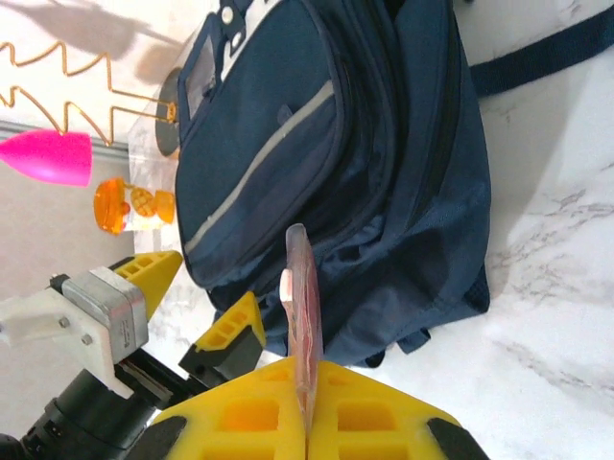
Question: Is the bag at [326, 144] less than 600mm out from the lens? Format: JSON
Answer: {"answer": true}

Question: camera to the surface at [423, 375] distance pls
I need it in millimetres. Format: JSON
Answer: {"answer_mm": 297}

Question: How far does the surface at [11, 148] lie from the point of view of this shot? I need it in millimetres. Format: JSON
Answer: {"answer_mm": 519}

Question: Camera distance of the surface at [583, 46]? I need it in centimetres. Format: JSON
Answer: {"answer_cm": 22.5}

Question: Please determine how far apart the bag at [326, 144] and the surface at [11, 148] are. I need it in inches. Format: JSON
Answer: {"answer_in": 20.3}

